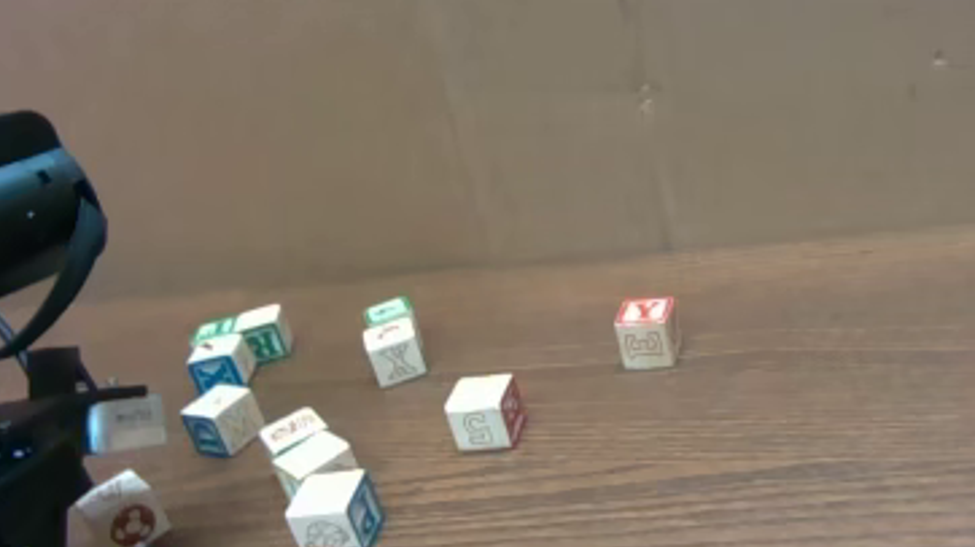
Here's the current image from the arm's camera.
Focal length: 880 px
Operator: To crop the stray cube seen at column 486, row 405 out of this picture while leaving the small pale cube seen at column 222, row 416 in, which edge, left or right, should the crop come from?
(1) right
(2) left
Robot: 1
Operator: From the camera's spot, on which side of the stray cube seen at column 486, row 405 should I tell someone to look for the small pale cube seen at column 222, row 416, left or right?
(1) left
(2) right
Robot: 1
